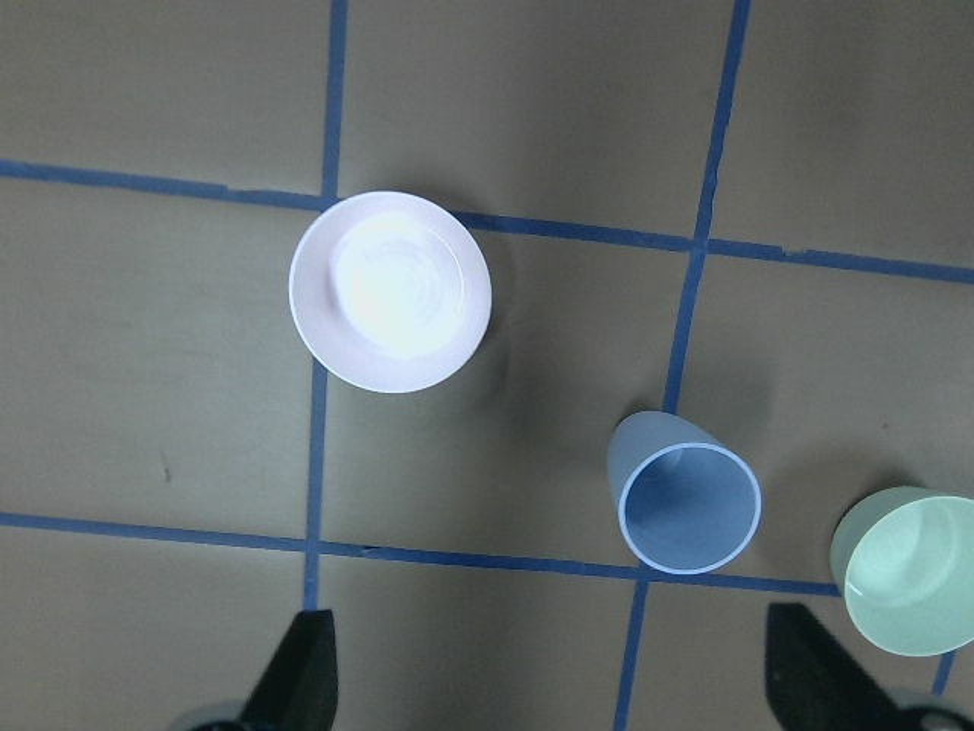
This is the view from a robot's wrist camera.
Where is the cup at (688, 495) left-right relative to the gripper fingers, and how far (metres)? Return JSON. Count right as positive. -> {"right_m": 0.115}
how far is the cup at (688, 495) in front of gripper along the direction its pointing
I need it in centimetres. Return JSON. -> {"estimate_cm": 29.2}
